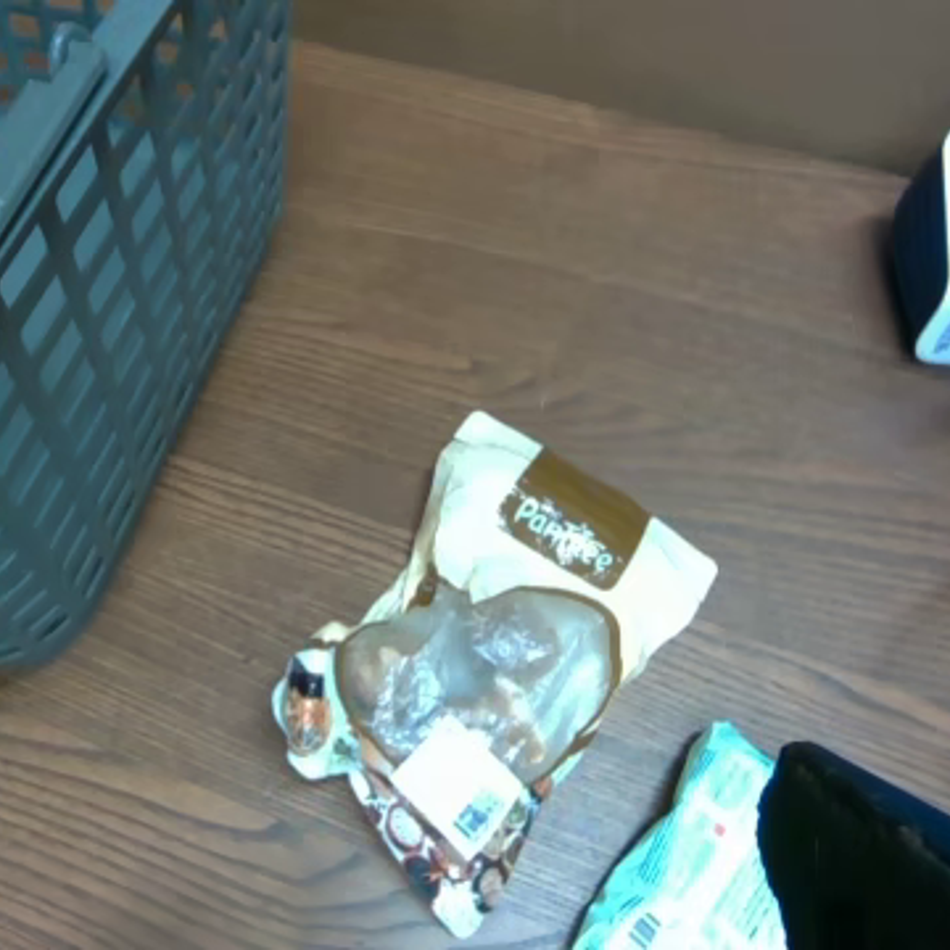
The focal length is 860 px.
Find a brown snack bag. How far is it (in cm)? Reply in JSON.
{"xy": [442, 700], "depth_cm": 39.0}
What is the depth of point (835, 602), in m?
0.448
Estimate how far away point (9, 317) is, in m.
0.253
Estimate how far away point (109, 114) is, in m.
0.276
